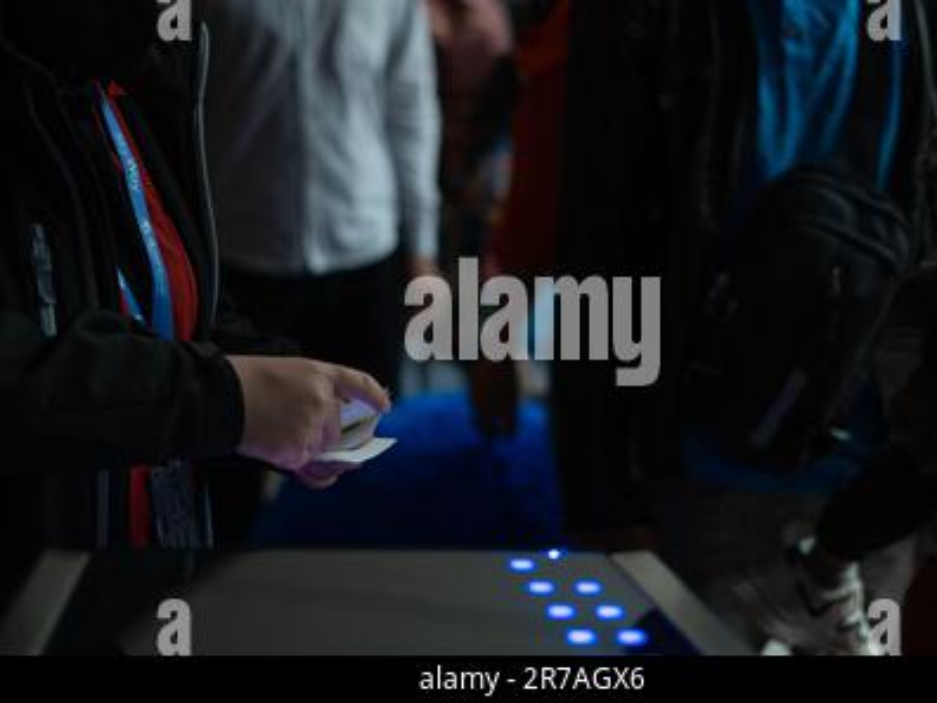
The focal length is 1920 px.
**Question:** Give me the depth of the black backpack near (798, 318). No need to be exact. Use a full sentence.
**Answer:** The black backpack near (798, 318) lies at roughly 2.9 m from the camera.

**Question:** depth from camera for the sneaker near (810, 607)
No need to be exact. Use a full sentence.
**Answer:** From the viewpoint of this photo, the sneaker near (810, 607) is 2.9 m away.

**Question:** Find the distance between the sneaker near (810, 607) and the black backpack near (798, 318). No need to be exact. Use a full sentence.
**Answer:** Measured in 3D, the distance from the sneaker near (810, 607) to the black backpack near (798, 318) is 0.4 m.

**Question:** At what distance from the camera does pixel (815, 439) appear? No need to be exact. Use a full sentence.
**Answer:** Looking through the camera, pixel (815, 439) is about 3.0 m away.

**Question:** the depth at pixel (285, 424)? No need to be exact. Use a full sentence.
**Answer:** The range from the camera to pixel (285, 424) is 2.4 m.

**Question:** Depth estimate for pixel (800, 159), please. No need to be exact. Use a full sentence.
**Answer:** Pixel (800, 159) sits 2.9 m from the camera.

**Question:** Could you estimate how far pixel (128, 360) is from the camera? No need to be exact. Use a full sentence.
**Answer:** The image puts pixel (128, 360) at a depth of 2.3 m.

